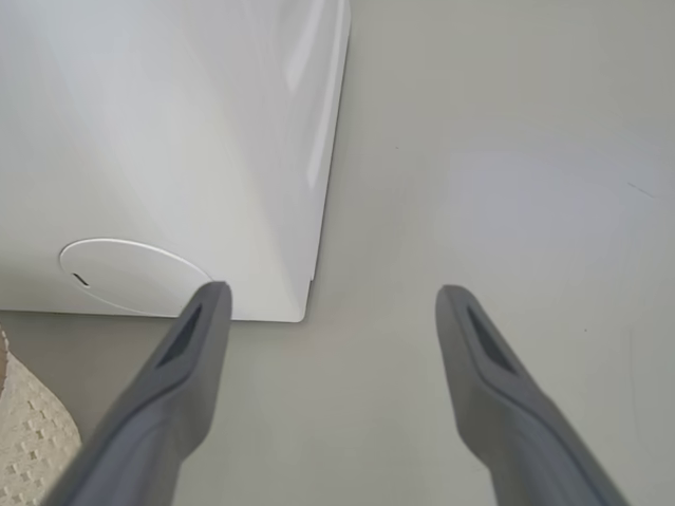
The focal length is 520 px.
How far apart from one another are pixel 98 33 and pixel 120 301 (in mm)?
254

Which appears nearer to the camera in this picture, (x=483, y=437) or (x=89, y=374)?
(x=483, y=437)

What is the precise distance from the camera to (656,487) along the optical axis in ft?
1.056

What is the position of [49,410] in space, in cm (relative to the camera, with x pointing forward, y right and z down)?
(32.4, -18.2, 10.0)

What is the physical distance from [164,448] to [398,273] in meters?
0.359

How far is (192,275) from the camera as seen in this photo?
1.130 ft

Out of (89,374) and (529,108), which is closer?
(89,374)

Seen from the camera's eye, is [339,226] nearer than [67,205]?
No

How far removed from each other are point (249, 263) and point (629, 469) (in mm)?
266

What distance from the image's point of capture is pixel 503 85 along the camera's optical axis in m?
0.526

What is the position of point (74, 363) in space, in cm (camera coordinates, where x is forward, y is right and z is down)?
(41.4, -21.2, 9.0)

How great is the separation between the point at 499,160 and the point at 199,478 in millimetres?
360

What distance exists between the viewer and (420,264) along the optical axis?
0.424m

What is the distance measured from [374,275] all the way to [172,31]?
27.7 cm

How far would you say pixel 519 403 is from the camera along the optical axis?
0.252ft

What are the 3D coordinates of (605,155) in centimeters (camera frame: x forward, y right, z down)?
(46.2, 24.1, -8.7)

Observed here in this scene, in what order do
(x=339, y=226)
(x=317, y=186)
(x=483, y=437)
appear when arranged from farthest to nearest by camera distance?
1. (x=339, y=226)
2. (x=317, y=186)
3. (x=483, y=437)

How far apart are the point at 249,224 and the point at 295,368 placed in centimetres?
14.6

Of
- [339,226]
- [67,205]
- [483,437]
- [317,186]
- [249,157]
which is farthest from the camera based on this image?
[339,226]

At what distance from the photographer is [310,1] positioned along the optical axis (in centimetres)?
35.5

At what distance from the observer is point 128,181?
0.857 feet

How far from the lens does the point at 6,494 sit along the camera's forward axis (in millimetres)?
270

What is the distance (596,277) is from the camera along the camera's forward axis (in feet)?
1.314
